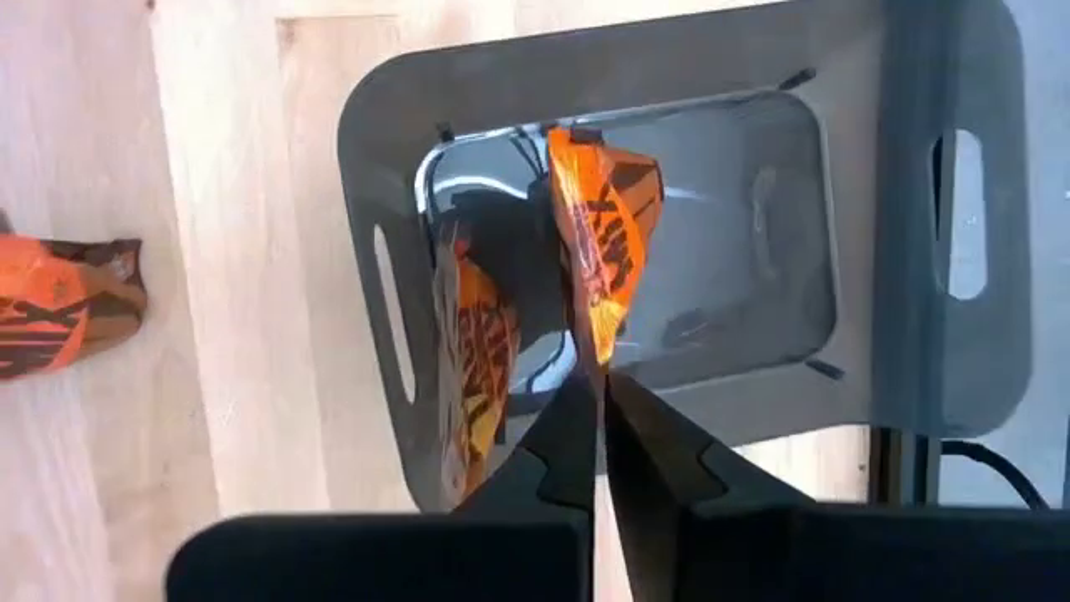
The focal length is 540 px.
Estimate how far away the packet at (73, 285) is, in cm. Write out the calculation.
Actual span ≈ 4.2 cm
Edge pixels: (73, 243), (73, 360)
Span in pixels = 360 - 243 = 117 px
Distance = focal length × actual span / span in pixels = 540 × 4.2 / 117 = 19.4 cm
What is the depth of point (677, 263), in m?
0.24
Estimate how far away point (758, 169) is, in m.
0.23
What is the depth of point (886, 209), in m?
0.22
